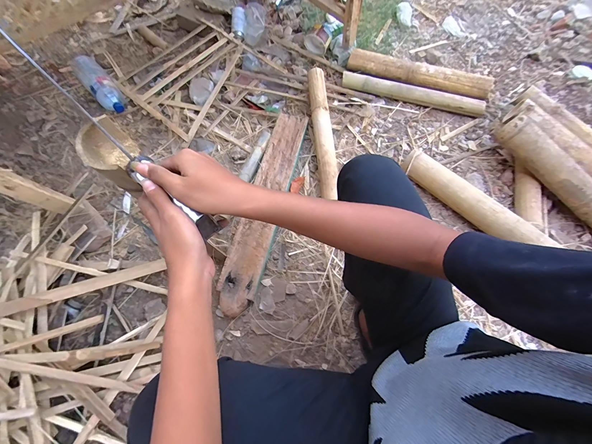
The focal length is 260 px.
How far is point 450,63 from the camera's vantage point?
42.73 inches

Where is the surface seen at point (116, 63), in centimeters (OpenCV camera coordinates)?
(-75.0, -66.5, 109.0)

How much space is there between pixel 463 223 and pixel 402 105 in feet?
1.623

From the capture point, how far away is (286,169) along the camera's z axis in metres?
0.861

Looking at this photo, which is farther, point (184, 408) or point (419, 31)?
point (419, 31)

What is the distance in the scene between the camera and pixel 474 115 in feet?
3.108

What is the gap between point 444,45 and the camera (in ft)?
3.558

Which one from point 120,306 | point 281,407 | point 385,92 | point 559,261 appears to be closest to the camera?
point 559,261

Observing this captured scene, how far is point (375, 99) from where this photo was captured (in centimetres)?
100.5

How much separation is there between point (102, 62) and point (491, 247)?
1.448 m

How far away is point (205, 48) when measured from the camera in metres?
1.138

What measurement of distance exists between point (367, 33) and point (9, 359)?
152.8 cm

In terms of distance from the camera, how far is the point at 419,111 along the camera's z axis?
38.68 inches

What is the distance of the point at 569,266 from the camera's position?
21.2 cm

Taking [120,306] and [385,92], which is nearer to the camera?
[120,306]

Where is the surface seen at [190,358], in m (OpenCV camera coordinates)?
(-0.104, 0.134, 0.257)

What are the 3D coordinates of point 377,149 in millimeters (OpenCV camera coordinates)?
(296, -265, 948)

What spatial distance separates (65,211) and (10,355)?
37.3 cm

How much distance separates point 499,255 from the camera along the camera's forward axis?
25.4cm

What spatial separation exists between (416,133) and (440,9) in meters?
0.701

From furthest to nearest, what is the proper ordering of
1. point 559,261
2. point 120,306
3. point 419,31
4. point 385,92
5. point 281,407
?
point 419,31 → point 385,92 → point 120,306 → point 281,407 → point 559,261

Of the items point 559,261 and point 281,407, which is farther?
point 281,407

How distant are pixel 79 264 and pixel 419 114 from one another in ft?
4.003
